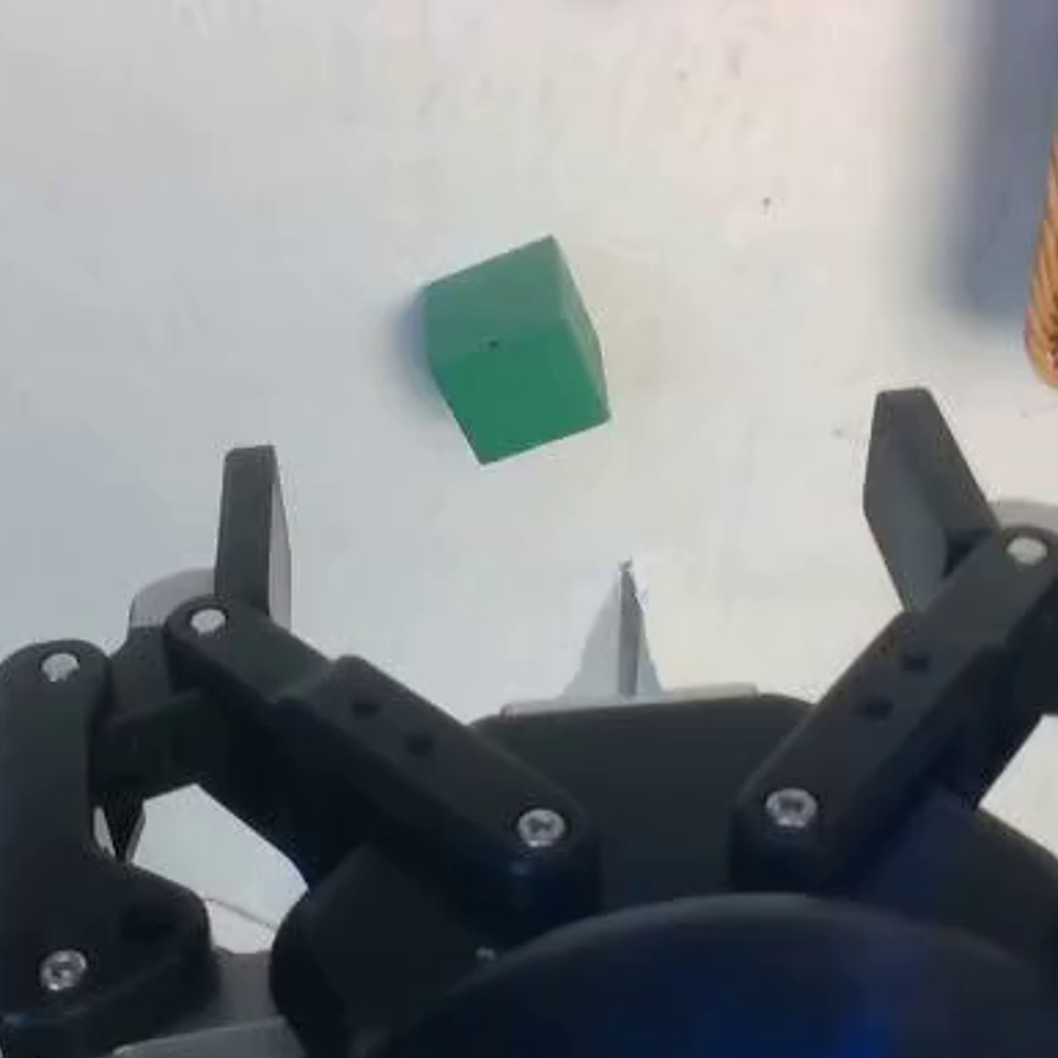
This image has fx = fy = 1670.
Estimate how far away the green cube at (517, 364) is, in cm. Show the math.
Actual span ≈ 6.7 cm
Edges: (478, 265), (548, 442)
Span in pixels = √((548 − 478)² + (442 − 265)²) = 190 px
Depth = focal length × actual span ÷ span in pixels = 1670 × 6.7 ÷ 190 = 58.9 cm
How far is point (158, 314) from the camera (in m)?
0.616
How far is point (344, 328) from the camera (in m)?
0.619
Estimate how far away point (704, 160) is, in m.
0.567
